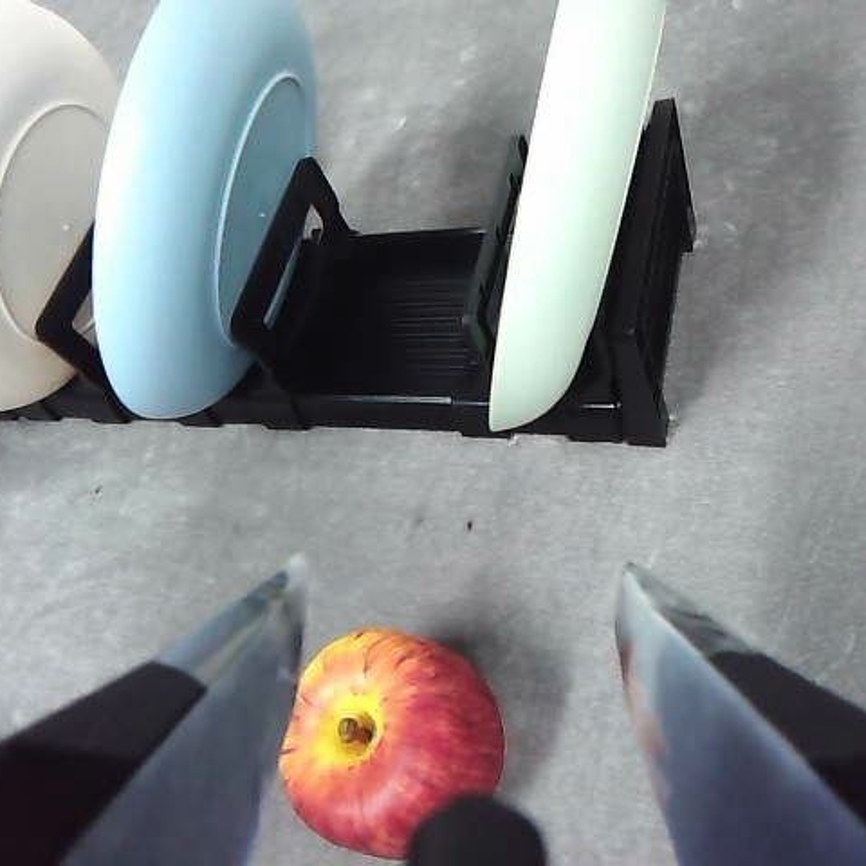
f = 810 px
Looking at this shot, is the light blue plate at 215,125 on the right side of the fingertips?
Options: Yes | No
No
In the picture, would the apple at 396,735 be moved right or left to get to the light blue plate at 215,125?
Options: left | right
left
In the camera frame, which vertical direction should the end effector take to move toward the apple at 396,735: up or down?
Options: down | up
down
